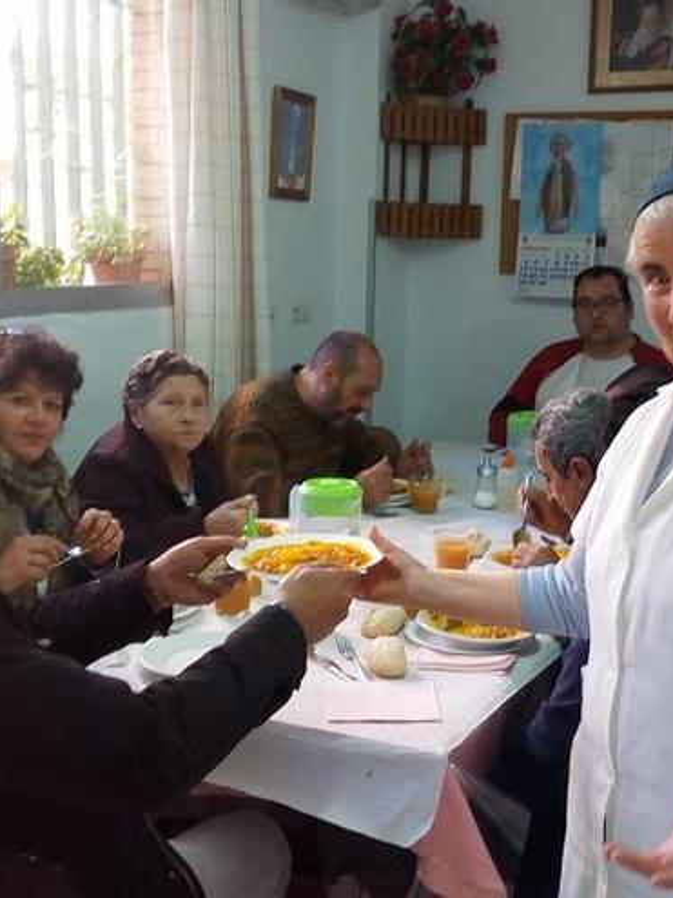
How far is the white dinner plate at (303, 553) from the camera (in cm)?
192.7
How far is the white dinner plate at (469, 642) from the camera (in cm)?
197.1
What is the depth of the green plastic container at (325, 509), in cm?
263.7
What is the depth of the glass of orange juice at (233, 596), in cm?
212.3
